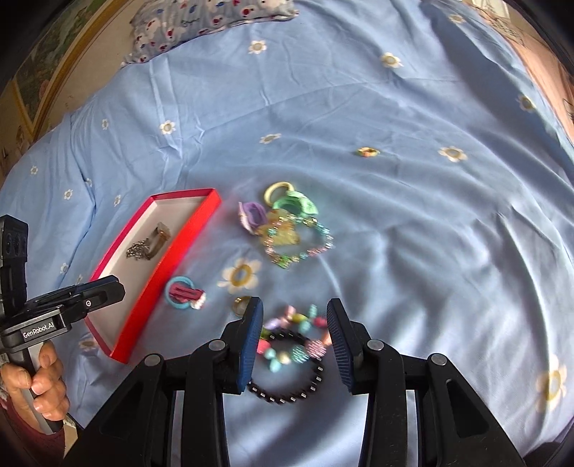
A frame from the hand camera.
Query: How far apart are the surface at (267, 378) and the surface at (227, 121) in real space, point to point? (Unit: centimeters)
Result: approximately 54.6cm
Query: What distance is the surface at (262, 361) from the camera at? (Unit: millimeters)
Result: approximately 152mm
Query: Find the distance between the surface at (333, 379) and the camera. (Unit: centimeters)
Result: approximately 12.7cm
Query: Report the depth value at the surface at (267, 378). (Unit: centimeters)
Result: approximately 14.2cm
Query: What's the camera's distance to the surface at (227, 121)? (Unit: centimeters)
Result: approximately 47.3cm
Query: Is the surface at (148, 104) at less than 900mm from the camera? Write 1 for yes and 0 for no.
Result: 1
